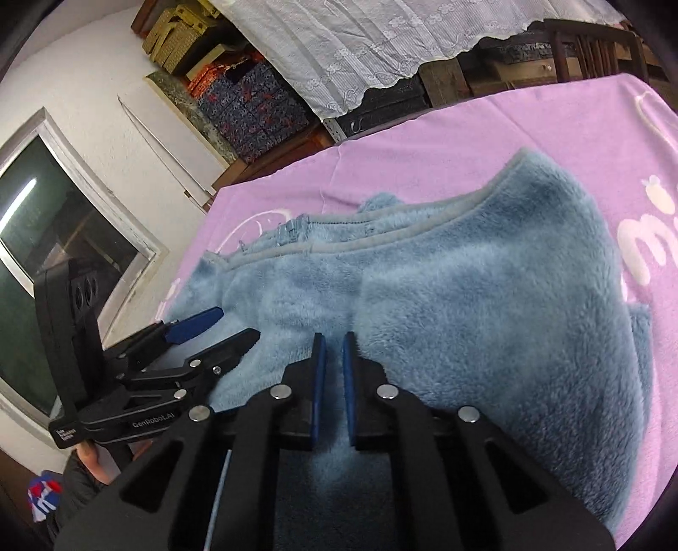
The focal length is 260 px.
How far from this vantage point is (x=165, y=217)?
1046mm

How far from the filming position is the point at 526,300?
71mm

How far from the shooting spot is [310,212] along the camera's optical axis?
0.973 feet

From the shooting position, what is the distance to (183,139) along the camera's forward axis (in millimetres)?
1044

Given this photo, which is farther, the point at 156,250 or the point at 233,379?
the point at 156,250

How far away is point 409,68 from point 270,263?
0.834 metres

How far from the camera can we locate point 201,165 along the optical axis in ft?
3.752

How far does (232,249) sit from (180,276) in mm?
143

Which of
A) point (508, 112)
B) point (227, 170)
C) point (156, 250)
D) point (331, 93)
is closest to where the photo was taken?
point (508, 112)

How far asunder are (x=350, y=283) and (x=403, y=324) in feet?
0.125

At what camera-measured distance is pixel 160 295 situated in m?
1.015

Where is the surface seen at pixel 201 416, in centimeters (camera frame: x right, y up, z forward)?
(-3.9, -4.0, 6.0)

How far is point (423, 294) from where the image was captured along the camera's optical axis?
9.8 cm

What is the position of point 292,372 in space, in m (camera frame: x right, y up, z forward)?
(-0.016, -0.034, 0.088)

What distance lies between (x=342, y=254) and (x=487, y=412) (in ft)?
0.335

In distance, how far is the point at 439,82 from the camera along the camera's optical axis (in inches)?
26.94

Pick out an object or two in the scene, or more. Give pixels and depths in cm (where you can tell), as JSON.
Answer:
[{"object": "window", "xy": [55, 254]}, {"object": "garment", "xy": [465, 297], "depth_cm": 8.8}]

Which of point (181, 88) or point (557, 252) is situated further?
point (181, 88)
